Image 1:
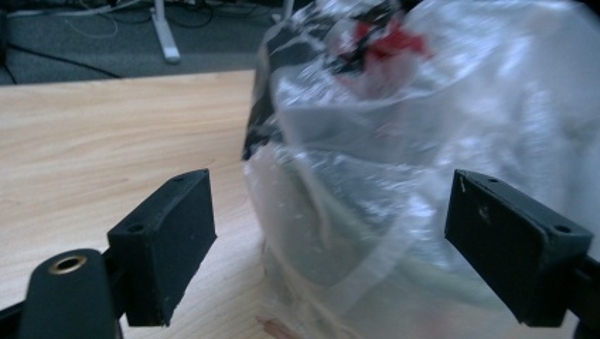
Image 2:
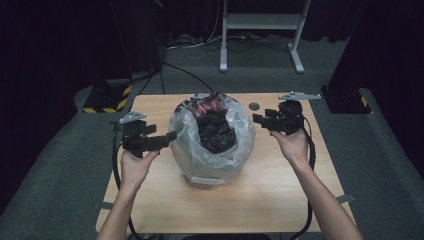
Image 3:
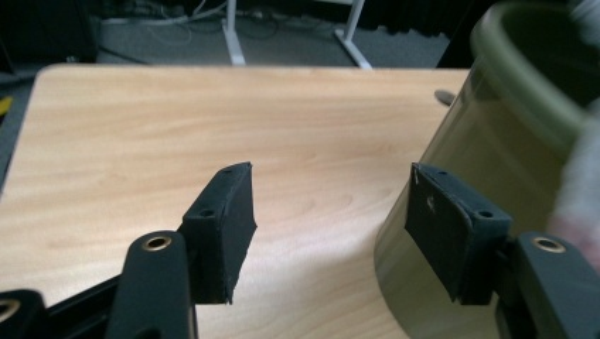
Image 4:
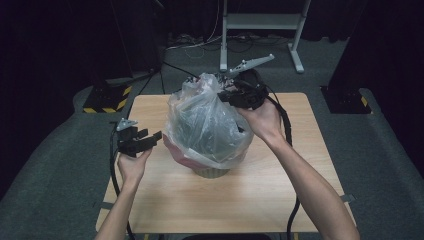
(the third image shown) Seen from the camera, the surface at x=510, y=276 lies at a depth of 65mm.
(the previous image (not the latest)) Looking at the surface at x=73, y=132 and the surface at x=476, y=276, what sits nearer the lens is the surface at x=476, y=276.
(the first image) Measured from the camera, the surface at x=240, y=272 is 355mm away.
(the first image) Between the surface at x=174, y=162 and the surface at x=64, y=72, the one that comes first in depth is the surface at x=174, y=162.
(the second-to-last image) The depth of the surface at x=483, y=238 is 69mm.
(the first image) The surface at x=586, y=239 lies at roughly 60mm from the camera.
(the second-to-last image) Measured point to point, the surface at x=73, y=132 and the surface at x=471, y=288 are 350mm apart.
